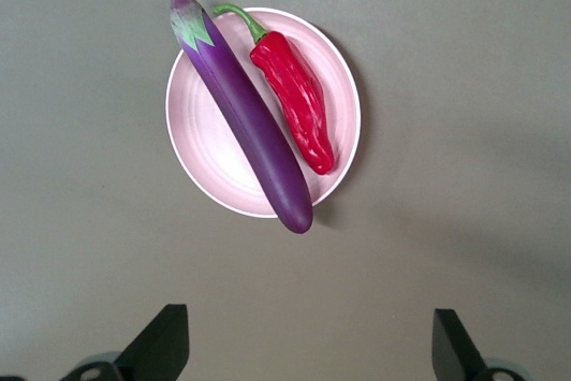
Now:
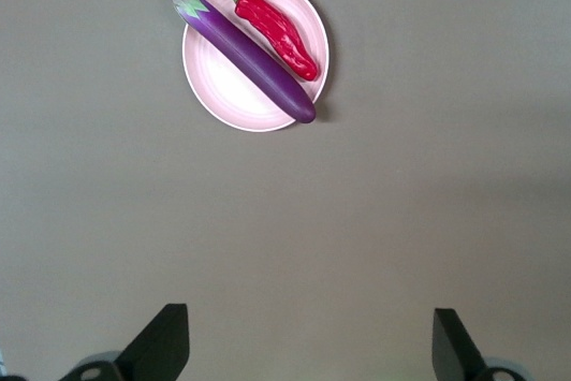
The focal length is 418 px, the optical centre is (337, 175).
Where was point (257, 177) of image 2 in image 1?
[220, 254]
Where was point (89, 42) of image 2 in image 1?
[65, 20]
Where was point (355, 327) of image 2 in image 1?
out of view
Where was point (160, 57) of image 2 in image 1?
[146, 70]
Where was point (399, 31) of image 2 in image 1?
[459, 151]
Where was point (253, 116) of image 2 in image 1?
[237, 186]
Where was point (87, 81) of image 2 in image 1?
[51, 65]
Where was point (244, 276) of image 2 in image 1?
hidden
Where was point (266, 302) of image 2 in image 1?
out of view
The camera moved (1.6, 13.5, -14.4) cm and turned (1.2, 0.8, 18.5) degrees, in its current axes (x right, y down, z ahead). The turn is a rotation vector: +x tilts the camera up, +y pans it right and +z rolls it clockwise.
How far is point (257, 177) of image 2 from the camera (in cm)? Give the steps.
In image 1: (220, 254)
Lens distortion: small
Without the rotation = (220, 254) rotated by (-1.2, -0.8, -18.5) degrees = (246, 298)
Shift in y = 298 − 177 = 121 px
Pixels from centre = 298 − 175 = 123 px
Depth = (focal length × move down − pixels from centre × move ahead) ÷ shift = (418 × 13.5 − 123 × (-14.4)) ÷ 121 = (5643 − (-1771.2)) ÷ 121 = 7414.2 ÷ 121 = 61.3 cm
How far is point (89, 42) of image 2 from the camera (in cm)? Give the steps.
In image 1: (65, 20)
Lens distortion: small
Without the rotation = (65, 20) rotated by (-1.2, -0.8, -18.5) degrees = (24, 124)
Shift in y = 124 − 42 = 82 px
Pixels from centre = 124 − 175 = -51 px
Depth = (focal length × move down − pixels from centre × move ahead) ÷ shift = (418 × 13.5 − (-51) × (-14.4)) ÷ 82 = (5643 − 734.4) ÷ 82 = 4908.6 ÷ 82 = 59.9 cm
